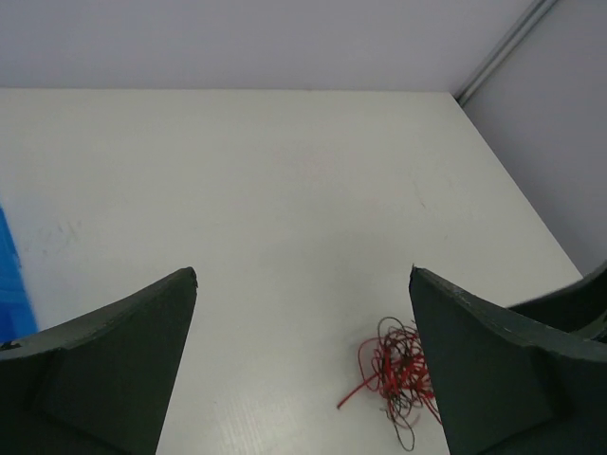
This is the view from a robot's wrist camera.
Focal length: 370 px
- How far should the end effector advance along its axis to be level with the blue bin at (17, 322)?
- 0.055 m
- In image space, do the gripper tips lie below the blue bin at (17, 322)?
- No
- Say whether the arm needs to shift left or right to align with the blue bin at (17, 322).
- Left
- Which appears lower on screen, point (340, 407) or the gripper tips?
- Point (340, 407)
